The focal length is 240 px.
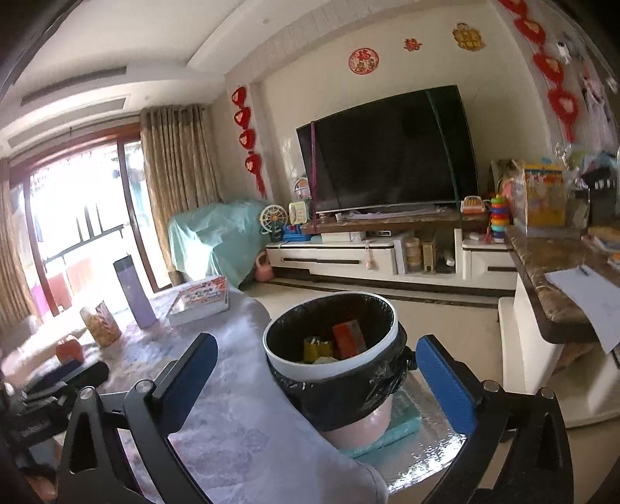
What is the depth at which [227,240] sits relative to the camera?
1817 mm

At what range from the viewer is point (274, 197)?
2101mm

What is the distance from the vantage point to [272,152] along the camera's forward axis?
2.02m

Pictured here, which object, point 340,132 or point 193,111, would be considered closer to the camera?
point 340,132

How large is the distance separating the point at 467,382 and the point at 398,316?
45.48 inches

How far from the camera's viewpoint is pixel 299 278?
1888mm

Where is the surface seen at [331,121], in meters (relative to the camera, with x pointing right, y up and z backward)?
(0.117, 0.969, -1.391)

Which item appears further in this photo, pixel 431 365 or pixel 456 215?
pixel 456 215

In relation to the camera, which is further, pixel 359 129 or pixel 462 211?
pixel 359 129

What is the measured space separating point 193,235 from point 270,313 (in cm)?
103.4

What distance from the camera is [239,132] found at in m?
2.01

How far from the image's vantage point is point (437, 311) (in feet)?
3.50

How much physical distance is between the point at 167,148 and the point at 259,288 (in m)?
1.85

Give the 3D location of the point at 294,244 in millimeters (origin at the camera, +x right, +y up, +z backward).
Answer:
(-147, 167, -1787)

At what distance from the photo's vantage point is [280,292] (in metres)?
1.75

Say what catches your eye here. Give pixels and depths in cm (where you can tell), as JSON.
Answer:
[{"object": "stone-topped counter", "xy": [550, 271]}, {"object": "yellow wrapper", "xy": [316, 349], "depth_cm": 38.3}, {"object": "dark television", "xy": [391, 155], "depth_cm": 125.0}, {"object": "red carton", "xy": [349, 337], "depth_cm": 38.2}, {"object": "low white cabinet", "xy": [349, 260], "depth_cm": 151.3}]

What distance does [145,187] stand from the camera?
2.06 meters

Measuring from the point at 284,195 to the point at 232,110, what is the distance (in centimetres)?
110.5
